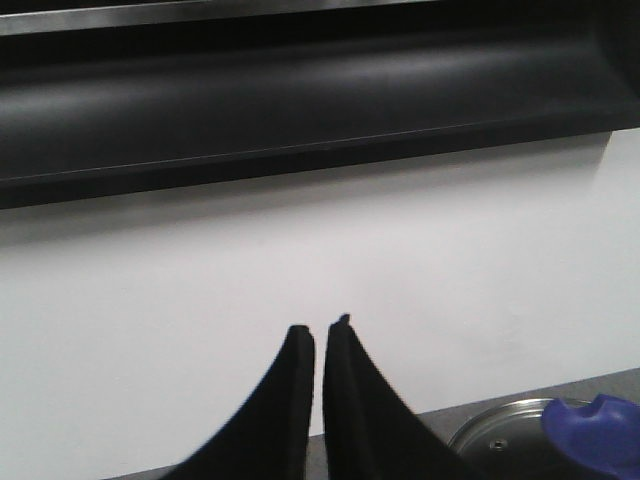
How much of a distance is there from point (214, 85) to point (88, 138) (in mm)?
103

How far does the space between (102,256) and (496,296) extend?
399 millimetres

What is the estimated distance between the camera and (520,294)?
539mm

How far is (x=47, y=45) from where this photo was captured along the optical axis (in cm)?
36.7

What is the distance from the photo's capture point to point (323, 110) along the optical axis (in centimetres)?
40.2

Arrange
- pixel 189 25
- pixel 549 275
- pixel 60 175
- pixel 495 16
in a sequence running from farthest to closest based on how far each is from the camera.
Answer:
pixel 549 275, pixel 495 16, pixel 189 25, pixel 60 175

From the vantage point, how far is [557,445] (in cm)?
25.1

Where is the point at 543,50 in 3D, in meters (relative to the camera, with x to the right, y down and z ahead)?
(0.198, -0.151, 0.442)

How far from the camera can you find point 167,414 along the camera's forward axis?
1.643 feet

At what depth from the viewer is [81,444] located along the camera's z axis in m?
0.493

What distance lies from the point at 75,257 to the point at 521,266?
0.442 metres

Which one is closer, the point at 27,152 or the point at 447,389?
the point at 27,152

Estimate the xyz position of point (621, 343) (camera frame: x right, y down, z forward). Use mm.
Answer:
(350, 143, 579)

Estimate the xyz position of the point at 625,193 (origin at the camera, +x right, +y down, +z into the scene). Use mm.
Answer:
(324, -28, 528)

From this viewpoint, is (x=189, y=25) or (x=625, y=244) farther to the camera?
(x=625, y=244)

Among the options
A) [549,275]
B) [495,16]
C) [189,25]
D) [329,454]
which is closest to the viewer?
[329,454]

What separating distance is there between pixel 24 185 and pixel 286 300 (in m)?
0.246

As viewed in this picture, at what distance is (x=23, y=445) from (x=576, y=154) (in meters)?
0.621

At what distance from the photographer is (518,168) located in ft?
1.645

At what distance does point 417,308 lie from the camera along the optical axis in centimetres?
52.2

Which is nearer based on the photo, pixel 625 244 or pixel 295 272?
pixel 295 272

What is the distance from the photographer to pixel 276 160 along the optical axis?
1.278ft

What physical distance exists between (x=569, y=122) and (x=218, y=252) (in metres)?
0.333
